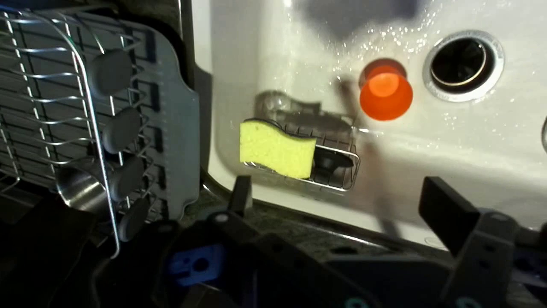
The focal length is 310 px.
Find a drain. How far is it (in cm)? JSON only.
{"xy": [464, 61], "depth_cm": 50.3}
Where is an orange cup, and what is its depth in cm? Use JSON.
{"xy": [386, 91], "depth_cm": 50.7}
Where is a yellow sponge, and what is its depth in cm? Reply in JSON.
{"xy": [282, 151], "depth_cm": 46.8}
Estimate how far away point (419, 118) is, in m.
0.554
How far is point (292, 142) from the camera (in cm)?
45.6
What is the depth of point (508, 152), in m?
0.535
